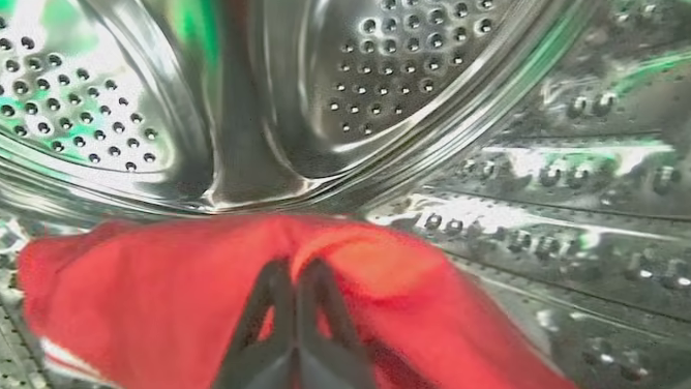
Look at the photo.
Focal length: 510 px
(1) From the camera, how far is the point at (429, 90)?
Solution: That's 15.6 in.
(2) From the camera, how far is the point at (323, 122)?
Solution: That's 15.8 in.
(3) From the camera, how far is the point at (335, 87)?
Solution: That's 15.4 in.
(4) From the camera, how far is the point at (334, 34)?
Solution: That's 14.5 in.
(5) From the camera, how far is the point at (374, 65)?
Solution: That's 15.3 in.
